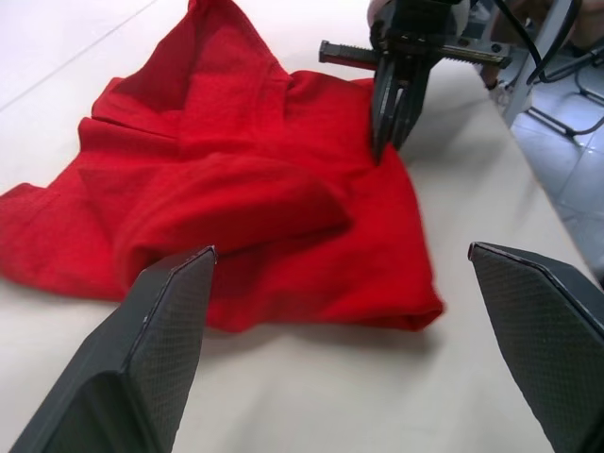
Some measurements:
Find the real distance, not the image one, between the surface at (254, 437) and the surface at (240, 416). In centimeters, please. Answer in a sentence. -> A straight line from the surface at (254, 437) to the surface at (240, 416) would be 0.9cm long.
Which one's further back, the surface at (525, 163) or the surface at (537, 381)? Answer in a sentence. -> Comparing the surface at (537, 381) and the surface at (525, 163), the more distant object is the surface at (525, 163).
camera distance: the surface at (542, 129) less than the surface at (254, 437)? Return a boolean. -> false
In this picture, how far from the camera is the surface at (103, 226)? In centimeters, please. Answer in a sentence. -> Seen from the camera, the surface at (103, 226) lies at a depth of 20.0cm.
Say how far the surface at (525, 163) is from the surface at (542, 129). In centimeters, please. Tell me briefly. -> Straight-line distance, the surface at (525, 163) to the surface at (542, 129): 106.2cm.
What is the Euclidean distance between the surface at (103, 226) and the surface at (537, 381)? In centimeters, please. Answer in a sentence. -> The Euclidean distance from the surface at (103, 226) to the surface at (537, 381) measures 20.2cm.
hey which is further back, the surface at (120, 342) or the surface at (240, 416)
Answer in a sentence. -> Between the surface at (120, 342) and the surface at (240, 416), the one lying at greater depth is the surface at (240, 416).
